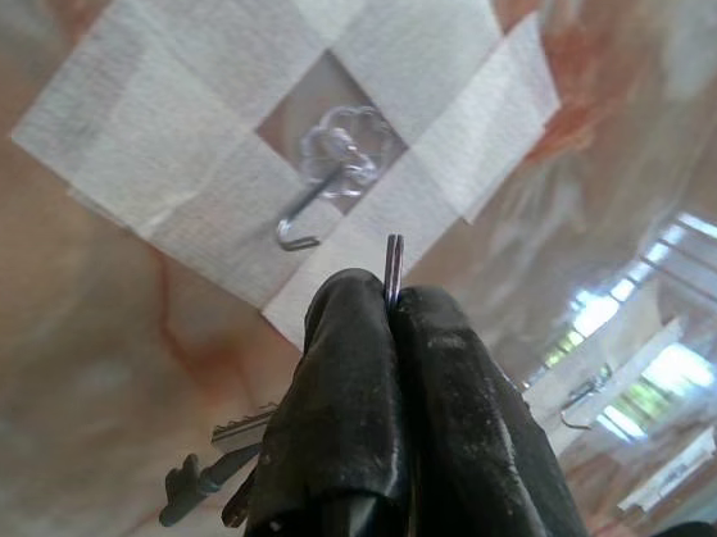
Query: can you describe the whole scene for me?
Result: the view looks past dark gripper fingers at a glossy brown and orange marbled surface. pale tape strips surround a small clear mount, and there is more tape and another piece of bent metal off to the right. bright window-like reflections show on the right side.
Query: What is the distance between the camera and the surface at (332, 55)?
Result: 11.0 centimeters
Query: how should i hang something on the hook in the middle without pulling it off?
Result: lower a light item gently onto the bent end of the hook and avoid yanking it away from the surface.
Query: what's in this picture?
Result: a black gripper reaches toward a shiny, marble-patterned surface where a metal hook on a clear flower-shaped base is framed by strips of pale tape.
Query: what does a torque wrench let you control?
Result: it lets you control how tightly a bolt or nut is fastened.
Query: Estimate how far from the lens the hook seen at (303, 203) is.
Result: 12.6 centimeters
